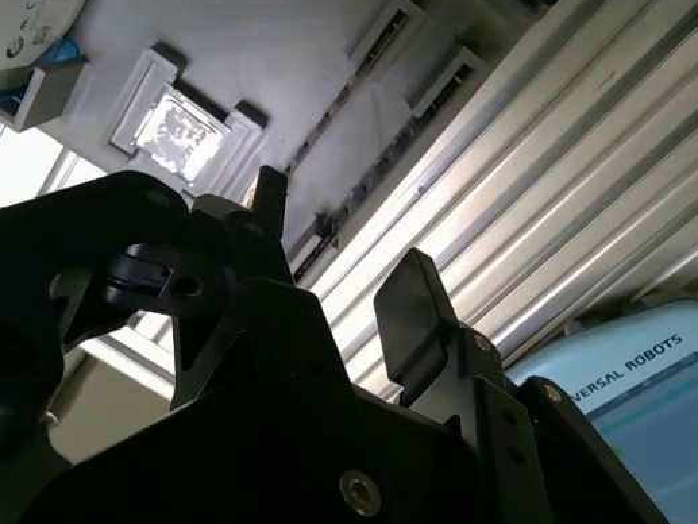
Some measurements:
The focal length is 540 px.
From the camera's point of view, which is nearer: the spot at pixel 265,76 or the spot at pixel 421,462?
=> spot at pixel 421,462
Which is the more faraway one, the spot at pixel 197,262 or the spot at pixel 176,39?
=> spot at pixel 176,39
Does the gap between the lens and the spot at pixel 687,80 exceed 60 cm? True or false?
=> false
